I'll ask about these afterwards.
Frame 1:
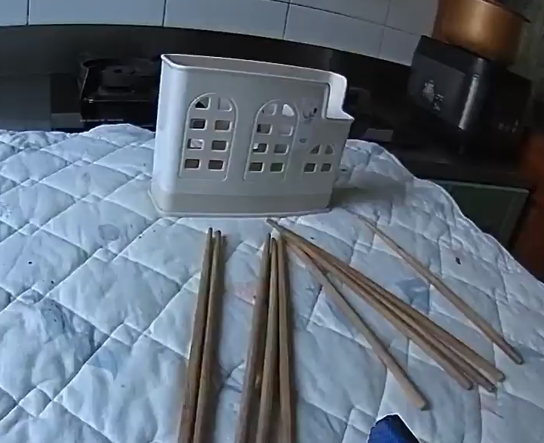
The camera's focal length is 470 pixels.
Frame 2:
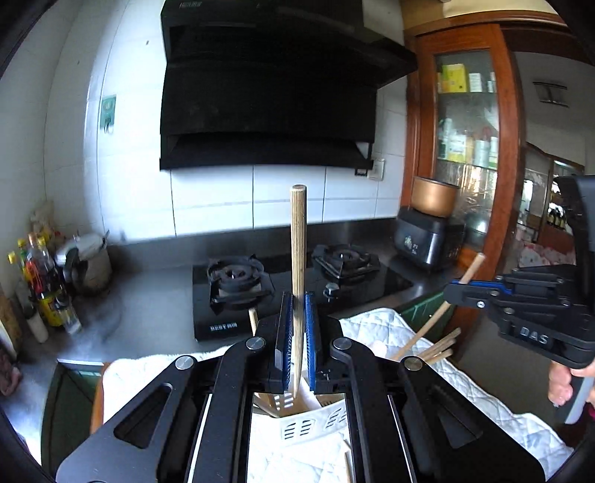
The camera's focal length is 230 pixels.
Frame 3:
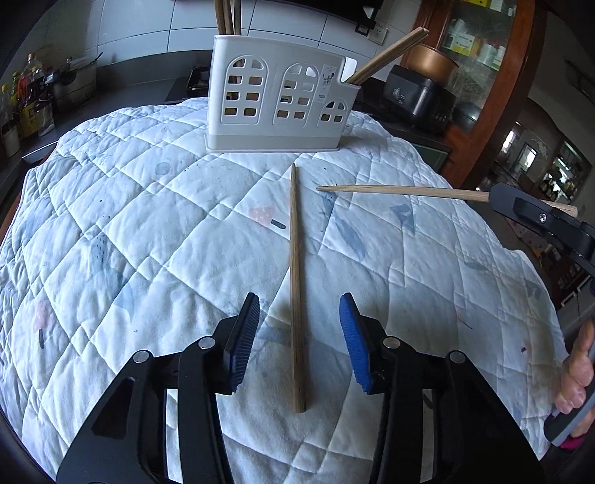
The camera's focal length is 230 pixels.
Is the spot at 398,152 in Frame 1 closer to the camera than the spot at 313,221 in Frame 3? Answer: No
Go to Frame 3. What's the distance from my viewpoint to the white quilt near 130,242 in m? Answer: About 0.143m
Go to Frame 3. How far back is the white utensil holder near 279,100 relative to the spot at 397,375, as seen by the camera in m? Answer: About 0.170m
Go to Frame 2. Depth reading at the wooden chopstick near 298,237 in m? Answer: About 0.104m
